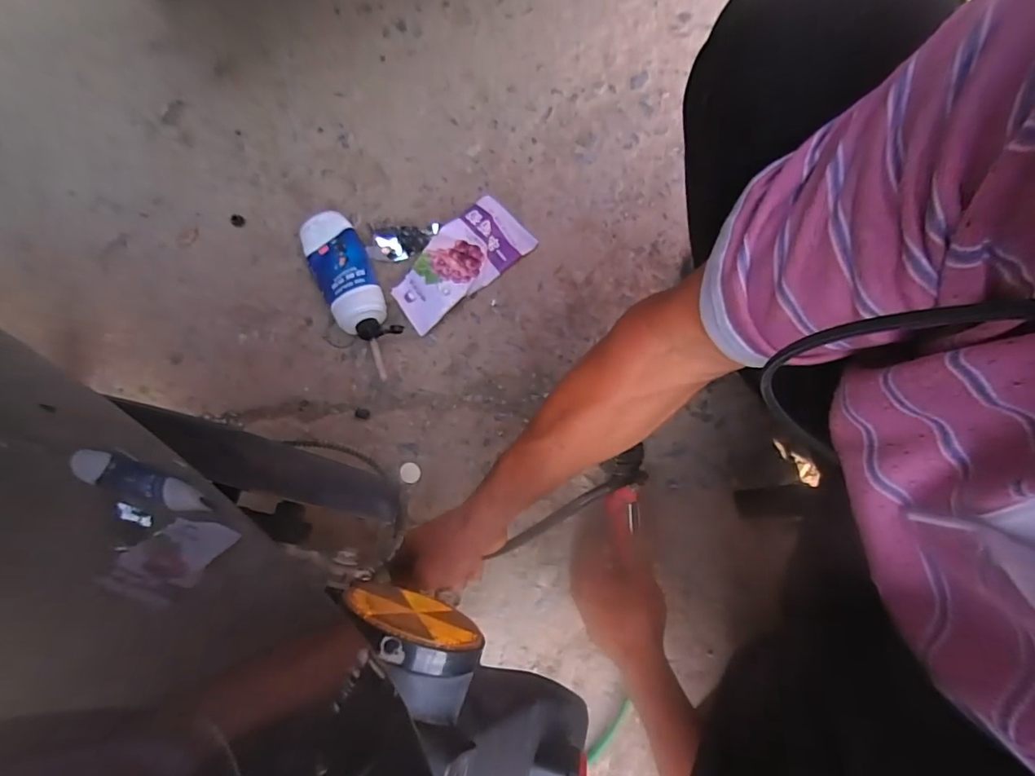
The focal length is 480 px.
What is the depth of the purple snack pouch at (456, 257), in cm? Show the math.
Opposite edges: (399, 307), (514, 217)
Physical size ≈ 19.1 cm
Size in pixels = √((514 − 399)² + (307 − 217)²) = 146 px
Distance from the camera = focal length × physical size / size in pixels = 480 × 19.1 / 146 = 62.8 cm
